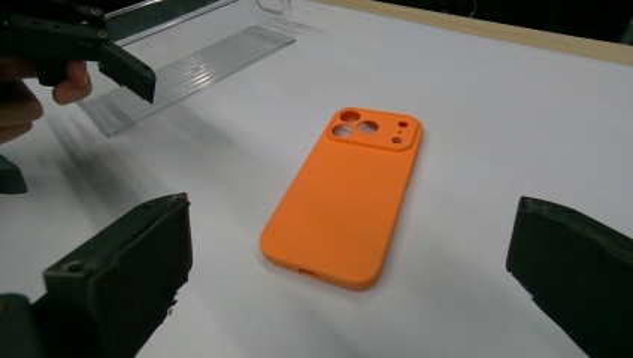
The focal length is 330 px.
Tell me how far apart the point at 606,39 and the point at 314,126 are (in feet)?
4.81

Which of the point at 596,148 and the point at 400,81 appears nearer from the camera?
the point at 596,148

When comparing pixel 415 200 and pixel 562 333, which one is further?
pixel 415 200

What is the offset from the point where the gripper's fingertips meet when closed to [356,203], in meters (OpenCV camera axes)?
(0.016, 0.009, 0.094)

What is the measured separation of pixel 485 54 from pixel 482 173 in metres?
0.18

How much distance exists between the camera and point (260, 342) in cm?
16.6

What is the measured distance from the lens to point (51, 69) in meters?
0.21

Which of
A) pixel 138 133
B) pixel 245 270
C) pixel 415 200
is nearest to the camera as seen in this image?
pixel 245 270

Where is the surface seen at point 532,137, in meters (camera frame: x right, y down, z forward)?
(0.163, -0.031, 0.243)

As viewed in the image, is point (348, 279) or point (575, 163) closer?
point (348, 279)

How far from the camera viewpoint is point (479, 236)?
192 mm

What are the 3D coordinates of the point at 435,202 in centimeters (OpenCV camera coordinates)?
(7.8, 1.5, 21.3)

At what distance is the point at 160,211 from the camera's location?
69 mm

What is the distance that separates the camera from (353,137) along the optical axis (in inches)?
9.78

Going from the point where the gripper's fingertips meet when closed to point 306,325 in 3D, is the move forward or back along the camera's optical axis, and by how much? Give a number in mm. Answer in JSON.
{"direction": "forward", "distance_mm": 57}

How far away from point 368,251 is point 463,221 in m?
0.07

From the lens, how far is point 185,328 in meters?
0.18

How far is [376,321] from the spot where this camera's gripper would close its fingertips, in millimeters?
88

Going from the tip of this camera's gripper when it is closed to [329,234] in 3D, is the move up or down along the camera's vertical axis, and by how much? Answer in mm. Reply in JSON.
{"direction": "down", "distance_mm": 27}

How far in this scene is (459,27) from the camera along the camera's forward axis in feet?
1.44

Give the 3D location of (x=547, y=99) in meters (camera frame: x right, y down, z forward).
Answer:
(0.195, -0.068, 0.273)

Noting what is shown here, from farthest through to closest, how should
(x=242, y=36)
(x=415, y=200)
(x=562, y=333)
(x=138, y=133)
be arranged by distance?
(x=242, y=36) > (x=138, y=133) > (x=415, y=200) > (x=562, y=333)

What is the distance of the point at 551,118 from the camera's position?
10.05 inches

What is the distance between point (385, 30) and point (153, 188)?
0.33 metres

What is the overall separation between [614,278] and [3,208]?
0.38 meters

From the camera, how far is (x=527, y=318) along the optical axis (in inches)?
6.18

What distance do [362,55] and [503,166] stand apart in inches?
8.20
